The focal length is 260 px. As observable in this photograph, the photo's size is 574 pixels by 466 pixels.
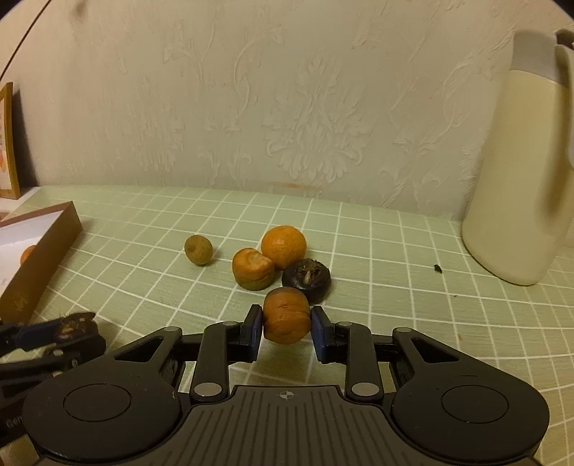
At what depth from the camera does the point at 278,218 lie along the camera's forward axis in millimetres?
311

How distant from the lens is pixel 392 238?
0.281 meters

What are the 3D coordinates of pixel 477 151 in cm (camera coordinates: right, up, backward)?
(25.1, 12.7, -27.1)

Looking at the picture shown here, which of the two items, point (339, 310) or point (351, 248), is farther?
point (351, 248)

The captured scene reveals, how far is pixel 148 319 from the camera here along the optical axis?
7.64 inches

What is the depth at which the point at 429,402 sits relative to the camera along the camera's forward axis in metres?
0.048

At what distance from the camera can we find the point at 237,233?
289mm

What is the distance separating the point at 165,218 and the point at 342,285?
0.766ft

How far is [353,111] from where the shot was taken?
29.5 centimetres

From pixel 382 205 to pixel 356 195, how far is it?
0.130 ft

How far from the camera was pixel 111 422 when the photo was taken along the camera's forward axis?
0.038 metres

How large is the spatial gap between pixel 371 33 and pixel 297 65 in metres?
0.102

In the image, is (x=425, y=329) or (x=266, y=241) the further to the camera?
(x=266, y=241)

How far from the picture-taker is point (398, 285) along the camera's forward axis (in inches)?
8.88

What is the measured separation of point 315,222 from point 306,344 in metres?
0.160

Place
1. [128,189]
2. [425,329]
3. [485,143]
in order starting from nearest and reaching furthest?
[425,329], [485,143], [128,189]

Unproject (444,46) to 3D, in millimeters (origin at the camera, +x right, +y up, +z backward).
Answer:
(188, 241, -209)

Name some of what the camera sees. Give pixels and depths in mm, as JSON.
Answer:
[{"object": "wrinkled orange fruit", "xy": [286, 320], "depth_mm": 128}]
